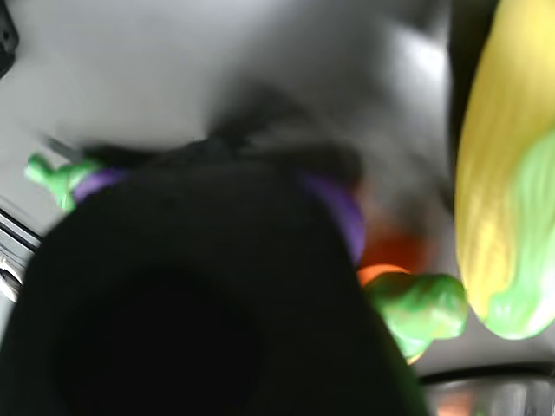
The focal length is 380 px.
The depth of the surface at 21,110 is 5 in.
The picture puts the surface at 264,50 at a depth of 4 in.
Looking at the surface at 34,41 and the surface at 79,107, the one further back is the surface at 79,107.
